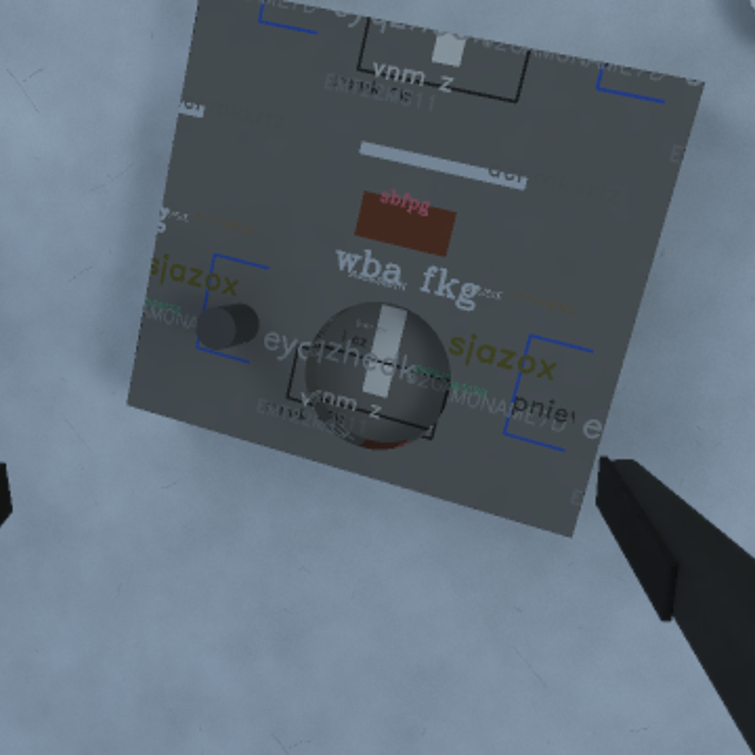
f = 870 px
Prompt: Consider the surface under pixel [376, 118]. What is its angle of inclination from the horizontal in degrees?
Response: 0 degrees

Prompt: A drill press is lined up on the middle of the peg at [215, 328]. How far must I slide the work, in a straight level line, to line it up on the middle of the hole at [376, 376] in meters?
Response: 0.053m

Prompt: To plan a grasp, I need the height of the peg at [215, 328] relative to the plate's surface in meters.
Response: 0.022m

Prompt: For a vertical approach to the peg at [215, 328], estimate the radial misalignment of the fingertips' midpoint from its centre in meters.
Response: 0.074m

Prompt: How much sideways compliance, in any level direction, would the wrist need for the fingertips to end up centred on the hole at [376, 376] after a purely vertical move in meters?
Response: 0.022m

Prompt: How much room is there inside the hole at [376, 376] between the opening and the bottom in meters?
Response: 0.012m

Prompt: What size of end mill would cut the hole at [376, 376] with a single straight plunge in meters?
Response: 0.052m

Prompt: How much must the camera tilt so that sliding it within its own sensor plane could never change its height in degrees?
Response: 15 degrees

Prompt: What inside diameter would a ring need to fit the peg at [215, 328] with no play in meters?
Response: 0.014m

